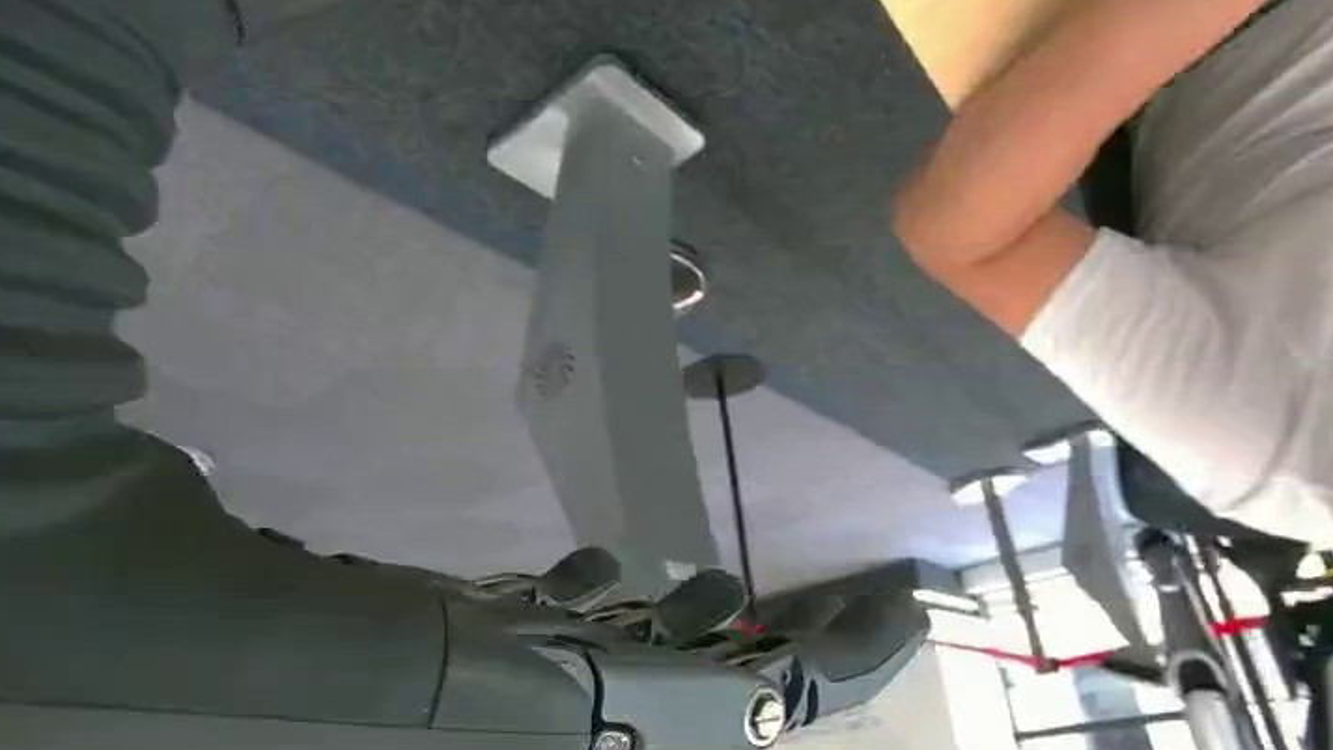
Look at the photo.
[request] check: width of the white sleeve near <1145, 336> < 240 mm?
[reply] Yes.
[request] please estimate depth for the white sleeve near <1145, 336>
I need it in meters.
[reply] Roughly 0.584 m.
